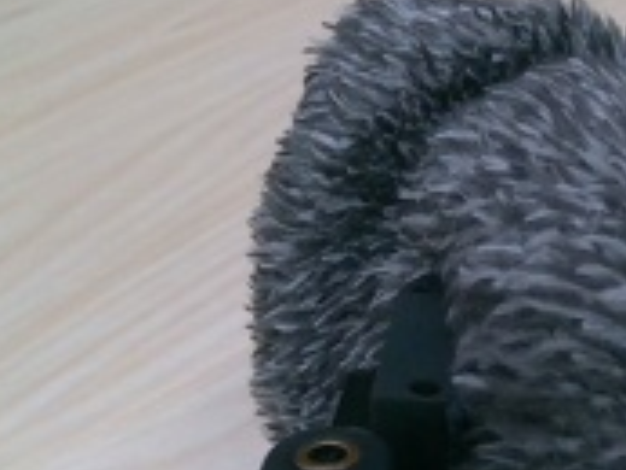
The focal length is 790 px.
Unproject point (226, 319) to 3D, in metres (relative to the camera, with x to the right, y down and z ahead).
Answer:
(-0.024, 0.025, 0.238)

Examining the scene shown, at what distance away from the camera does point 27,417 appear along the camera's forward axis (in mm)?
229

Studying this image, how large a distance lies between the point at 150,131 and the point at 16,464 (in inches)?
5.07

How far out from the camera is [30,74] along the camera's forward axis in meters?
0.339

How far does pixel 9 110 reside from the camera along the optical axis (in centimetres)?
32.6

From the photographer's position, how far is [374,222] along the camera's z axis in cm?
13.4

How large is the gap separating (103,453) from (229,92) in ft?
0.482

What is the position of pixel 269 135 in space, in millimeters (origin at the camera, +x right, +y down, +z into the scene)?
(-13, -35, 290)

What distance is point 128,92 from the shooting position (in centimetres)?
32.1

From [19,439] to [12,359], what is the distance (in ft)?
0.090

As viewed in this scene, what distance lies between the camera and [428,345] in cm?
8.8

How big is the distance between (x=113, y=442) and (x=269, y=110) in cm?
13.5

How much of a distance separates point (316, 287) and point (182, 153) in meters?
0.159

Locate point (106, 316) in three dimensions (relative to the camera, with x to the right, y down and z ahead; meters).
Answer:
(-0.058, 0.025, 0.249)

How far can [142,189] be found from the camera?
283 mm

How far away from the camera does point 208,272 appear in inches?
9.92

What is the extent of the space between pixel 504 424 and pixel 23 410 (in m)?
0.185

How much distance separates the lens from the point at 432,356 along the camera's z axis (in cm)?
8.5
